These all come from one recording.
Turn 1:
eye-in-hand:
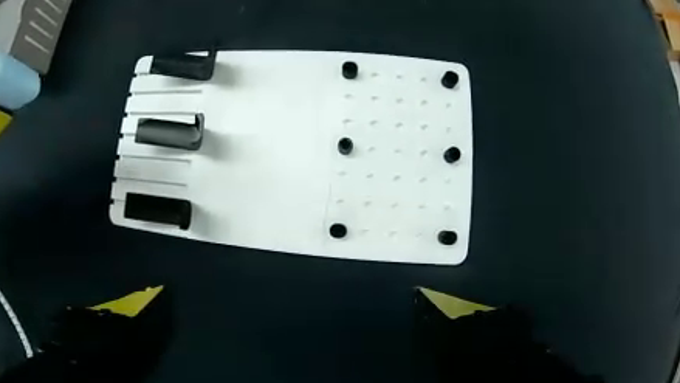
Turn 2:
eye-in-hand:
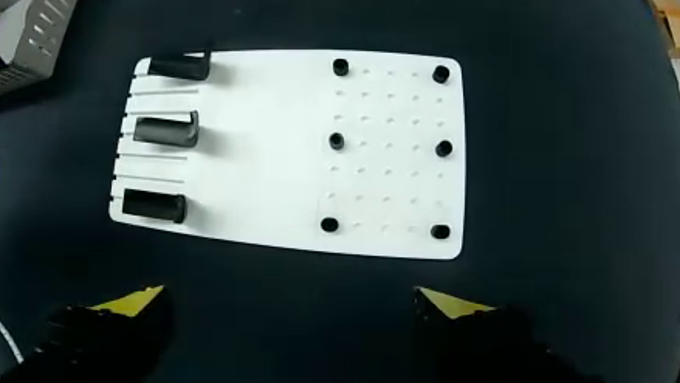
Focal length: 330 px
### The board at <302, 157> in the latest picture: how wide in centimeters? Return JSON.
{"result_cm": 15.8}

